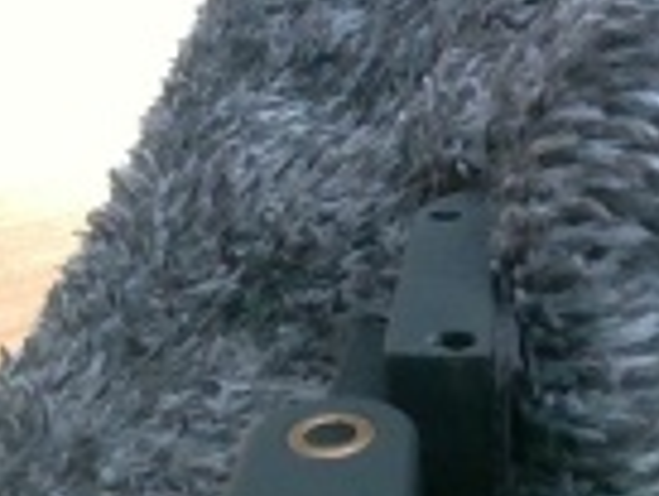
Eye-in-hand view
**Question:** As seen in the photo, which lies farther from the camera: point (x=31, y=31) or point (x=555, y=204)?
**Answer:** point (x=31, y=31)

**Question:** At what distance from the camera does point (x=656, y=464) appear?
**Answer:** 82 millimetres

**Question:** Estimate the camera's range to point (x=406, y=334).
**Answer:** 83 millimetres

